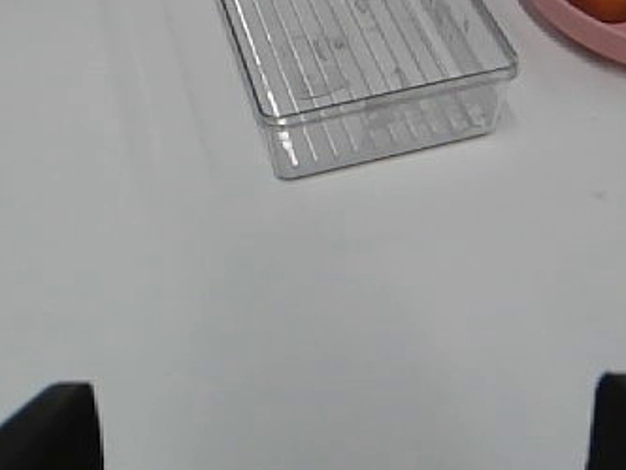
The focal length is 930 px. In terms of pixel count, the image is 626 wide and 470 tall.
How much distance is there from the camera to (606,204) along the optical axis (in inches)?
18.00

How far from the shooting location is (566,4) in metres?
0.514

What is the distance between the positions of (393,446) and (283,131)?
0.510 feet

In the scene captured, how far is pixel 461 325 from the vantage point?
0.416 m

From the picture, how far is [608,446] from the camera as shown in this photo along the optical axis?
113mm

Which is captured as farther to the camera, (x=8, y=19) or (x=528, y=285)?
(x=8, y=19)

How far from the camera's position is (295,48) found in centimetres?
53.6

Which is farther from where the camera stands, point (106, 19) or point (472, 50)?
point (106, 19)

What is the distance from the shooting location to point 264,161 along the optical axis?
0.482 metres

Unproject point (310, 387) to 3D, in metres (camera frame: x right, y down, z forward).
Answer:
(-0.001, 0.065, 0.399)

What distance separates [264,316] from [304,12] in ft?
0.710

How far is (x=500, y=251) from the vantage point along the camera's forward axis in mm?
441

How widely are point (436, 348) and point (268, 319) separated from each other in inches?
3.00

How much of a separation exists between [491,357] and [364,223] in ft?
0.304

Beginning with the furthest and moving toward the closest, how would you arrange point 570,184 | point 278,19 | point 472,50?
point 278,19 → point 472,50 → point 570,184

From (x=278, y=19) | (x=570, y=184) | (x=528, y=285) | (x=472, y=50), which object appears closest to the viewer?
(x=528, y=285)

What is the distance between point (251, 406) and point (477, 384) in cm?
9.6

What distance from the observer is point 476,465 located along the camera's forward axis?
14.77 inches

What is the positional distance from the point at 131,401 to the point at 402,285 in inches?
5.15

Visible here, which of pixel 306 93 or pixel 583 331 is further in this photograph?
pixel 306 93

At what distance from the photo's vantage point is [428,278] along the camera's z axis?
43.3cm

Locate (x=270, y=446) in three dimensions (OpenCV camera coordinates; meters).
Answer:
(-0.017, 0.086, 0.384)

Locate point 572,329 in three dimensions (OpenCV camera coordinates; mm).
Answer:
(115, 42, 413)
